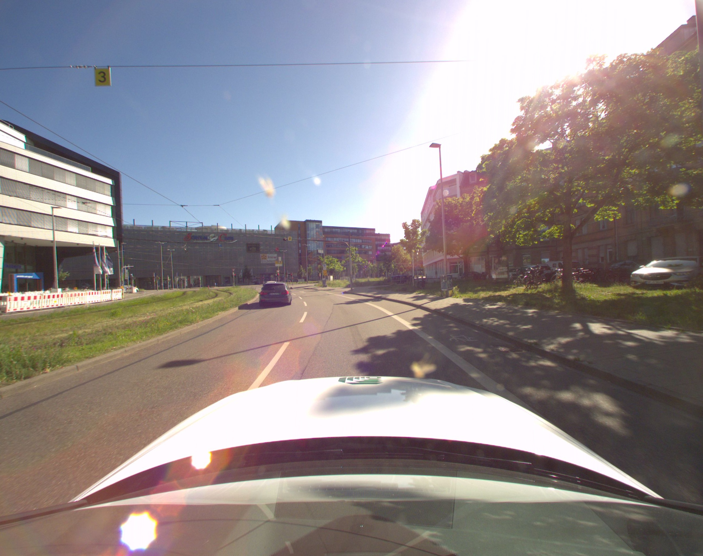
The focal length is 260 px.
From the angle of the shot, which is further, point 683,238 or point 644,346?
point 683,238

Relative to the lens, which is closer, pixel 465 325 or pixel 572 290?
pixel 465 325

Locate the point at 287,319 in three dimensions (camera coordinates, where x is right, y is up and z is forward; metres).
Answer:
(-2.59, -1.60, 9.88)

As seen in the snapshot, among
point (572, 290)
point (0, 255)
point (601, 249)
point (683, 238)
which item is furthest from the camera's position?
point (0, 255)

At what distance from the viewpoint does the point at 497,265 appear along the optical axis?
878 inches

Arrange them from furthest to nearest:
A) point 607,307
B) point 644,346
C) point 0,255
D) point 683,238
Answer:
point 0,255 → point 683,238 → point 607,307 → point 644,346

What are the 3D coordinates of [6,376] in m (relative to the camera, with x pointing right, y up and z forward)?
(-5.18, -1.46, 3.90)

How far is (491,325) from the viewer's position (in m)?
7.25

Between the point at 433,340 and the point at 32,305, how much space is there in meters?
24.8

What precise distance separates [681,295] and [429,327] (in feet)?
25.9

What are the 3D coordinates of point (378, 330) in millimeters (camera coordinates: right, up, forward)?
(632, -1524, 7519)

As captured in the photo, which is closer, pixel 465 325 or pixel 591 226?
pixel 465 325

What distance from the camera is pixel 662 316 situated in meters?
5.96

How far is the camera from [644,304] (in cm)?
746

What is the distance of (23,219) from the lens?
35.3 metres

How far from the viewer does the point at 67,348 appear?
572 cm

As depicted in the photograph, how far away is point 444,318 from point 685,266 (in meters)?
10.5

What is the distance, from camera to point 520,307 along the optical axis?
9442 mm

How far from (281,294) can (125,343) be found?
338 inches

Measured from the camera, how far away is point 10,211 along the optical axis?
112 ft

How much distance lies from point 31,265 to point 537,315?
67788 millimetres

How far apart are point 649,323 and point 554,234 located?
13.1 meters

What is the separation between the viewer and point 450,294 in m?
15.2
